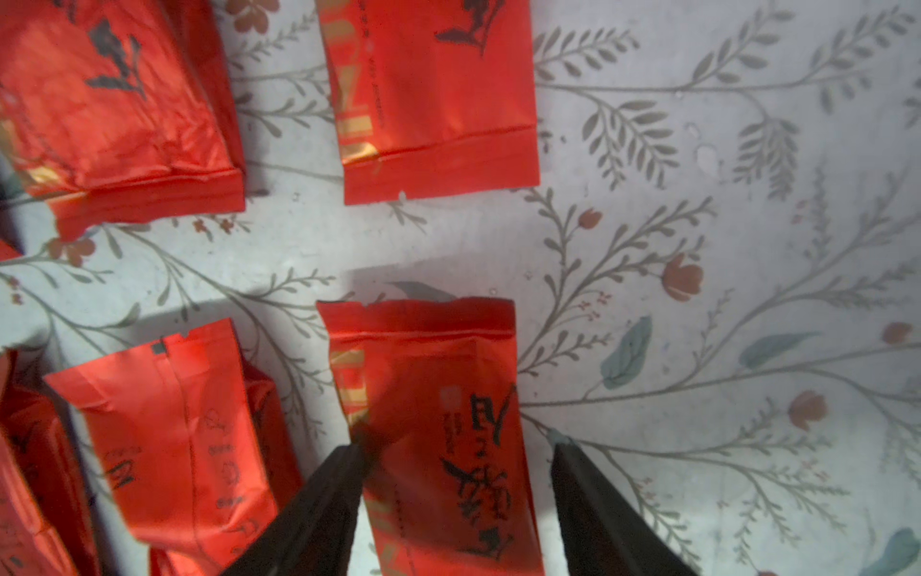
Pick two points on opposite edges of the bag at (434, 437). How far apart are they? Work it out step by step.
True span ≈ 4.6 cm
Edges: (362, 446), (521, 428)
Span in the image = √((521 − 362)² + (446 − 428)²) = 160 px
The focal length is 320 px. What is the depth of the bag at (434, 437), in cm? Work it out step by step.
Depth = focal length × true span ÷ span in the image = 320 × 4.6 ÷ 160 = 9.2 cm
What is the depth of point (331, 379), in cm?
10.4
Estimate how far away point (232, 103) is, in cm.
9.1
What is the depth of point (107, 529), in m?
0.114
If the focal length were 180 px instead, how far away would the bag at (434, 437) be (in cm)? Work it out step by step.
Depth = focal length × true span ÷ span in the image = 180 × 4.6 ÷ 160 = 5.2 cm
